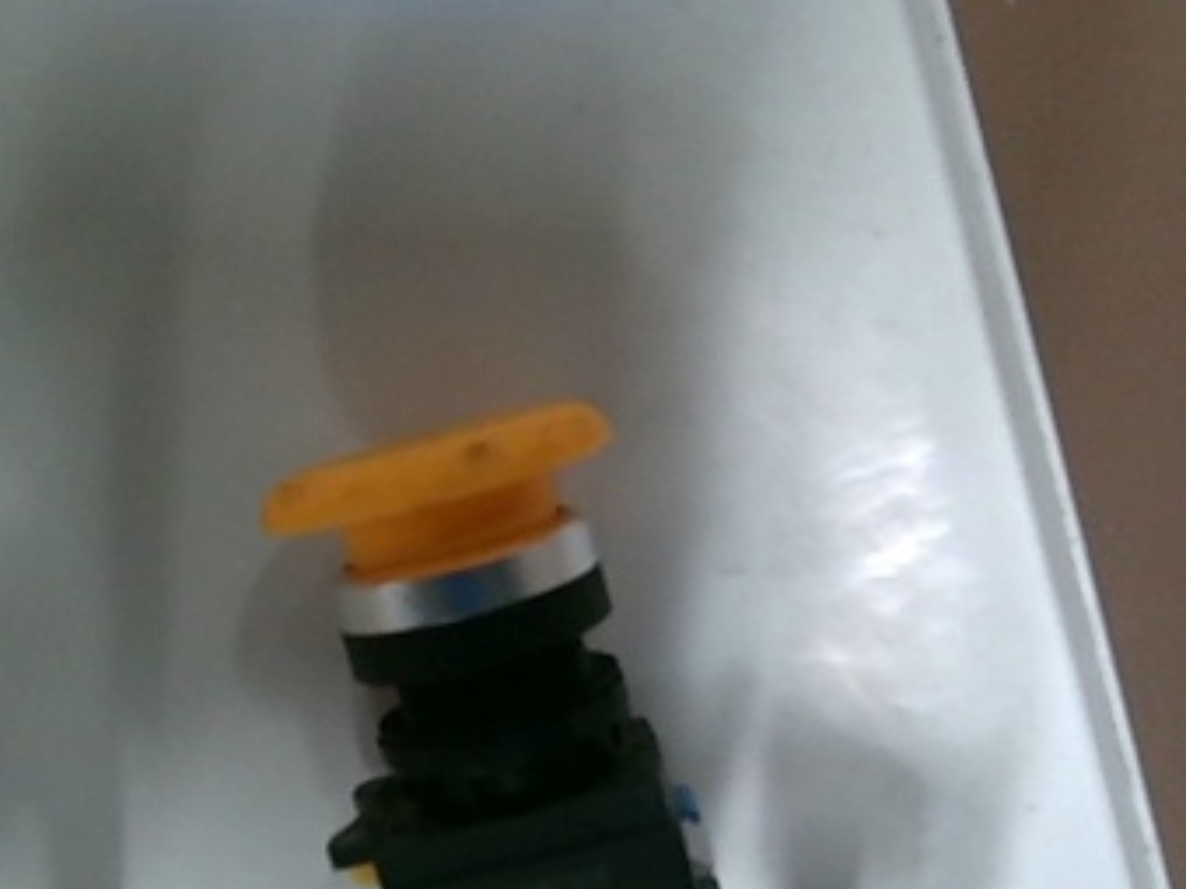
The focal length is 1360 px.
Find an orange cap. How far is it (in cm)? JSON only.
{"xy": [442, 502], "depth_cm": 14.5}
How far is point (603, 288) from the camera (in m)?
0.168
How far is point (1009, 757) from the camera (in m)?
0.175
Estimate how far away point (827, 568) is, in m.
0.172
